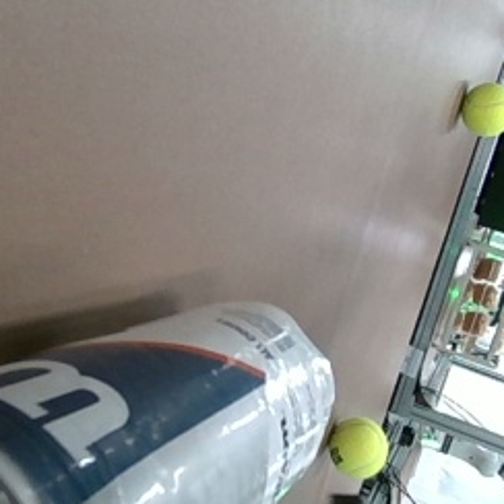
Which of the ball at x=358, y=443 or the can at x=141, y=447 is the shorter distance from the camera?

The can

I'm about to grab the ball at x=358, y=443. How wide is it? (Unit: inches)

2.5 in

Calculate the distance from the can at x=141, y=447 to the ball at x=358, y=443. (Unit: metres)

0.759 m

